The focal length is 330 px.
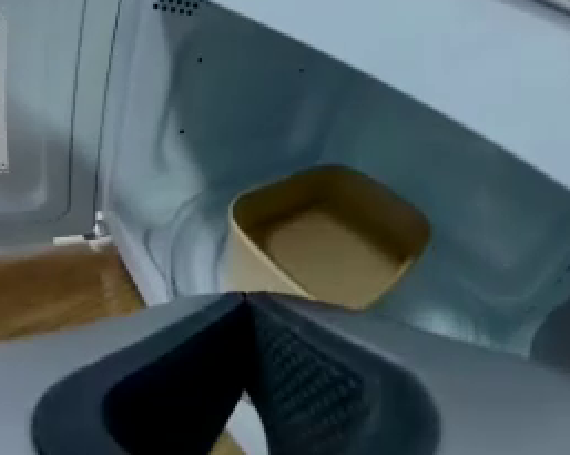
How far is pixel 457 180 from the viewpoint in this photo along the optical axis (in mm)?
311

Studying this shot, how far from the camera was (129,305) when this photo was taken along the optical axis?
0.243m

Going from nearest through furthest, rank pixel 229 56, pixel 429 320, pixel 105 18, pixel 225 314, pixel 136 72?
pixel 225 314, pixel 105 18, pixel 136 72, pixel 229 56, pixel 429 320

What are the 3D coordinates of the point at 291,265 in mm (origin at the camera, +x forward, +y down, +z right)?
(260, 29, 5)

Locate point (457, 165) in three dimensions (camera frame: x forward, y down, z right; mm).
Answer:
(306, -53, 168)

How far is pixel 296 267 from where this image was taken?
0.260 meters

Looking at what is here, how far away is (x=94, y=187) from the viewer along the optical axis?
21.9 cm

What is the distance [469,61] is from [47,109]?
8.39 inches

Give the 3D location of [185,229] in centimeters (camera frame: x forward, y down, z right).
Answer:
(25.4, 0.4, -7.6)

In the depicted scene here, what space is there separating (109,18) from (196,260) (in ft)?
0.552

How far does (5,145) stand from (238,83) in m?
0.176

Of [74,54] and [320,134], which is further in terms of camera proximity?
[320,134]

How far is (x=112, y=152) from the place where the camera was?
0.205 m

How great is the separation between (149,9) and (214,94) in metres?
0.091

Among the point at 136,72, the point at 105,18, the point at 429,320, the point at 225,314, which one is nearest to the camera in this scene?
the point at 225,314

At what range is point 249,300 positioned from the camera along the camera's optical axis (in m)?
0.111

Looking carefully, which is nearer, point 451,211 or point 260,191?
point 260,191

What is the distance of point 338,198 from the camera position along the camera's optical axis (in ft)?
1.033

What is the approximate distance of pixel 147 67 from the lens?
0.174 metres

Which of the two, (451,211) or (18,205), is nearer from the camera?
(18,205)

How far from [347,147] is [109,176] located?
0.257 metres

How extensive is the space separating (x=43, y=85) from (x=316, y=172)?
0.730 ft

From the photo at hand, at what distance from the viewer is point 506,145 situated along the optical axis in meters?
0.067
